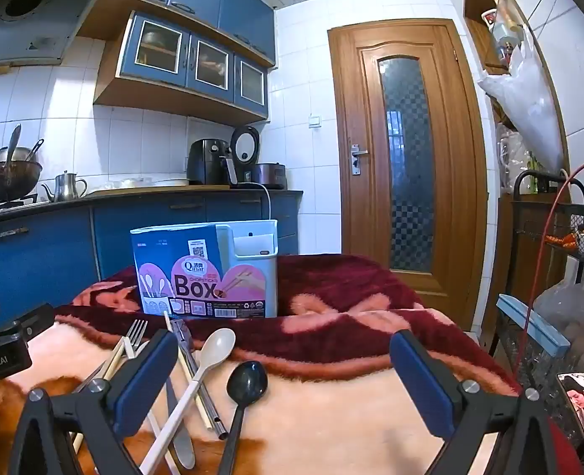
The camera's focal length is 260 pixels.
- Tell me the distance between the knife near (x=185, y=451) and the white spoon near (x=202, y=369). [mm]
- Around 74 mm
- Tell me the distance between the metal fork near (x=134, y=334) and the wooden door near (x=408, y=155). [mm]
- Around 1447 mm
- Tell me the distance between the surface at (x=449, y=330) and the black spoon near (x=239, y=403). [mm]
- Around 220 mm
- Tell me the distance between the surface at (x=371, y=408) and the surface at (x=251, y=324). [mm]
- Around 167 mm
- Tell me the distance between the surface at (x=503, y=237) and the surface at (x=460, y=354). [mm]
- Around 1102 mm
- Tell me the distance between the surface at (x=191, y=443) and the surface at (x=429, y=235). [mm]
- Around 1444 mm
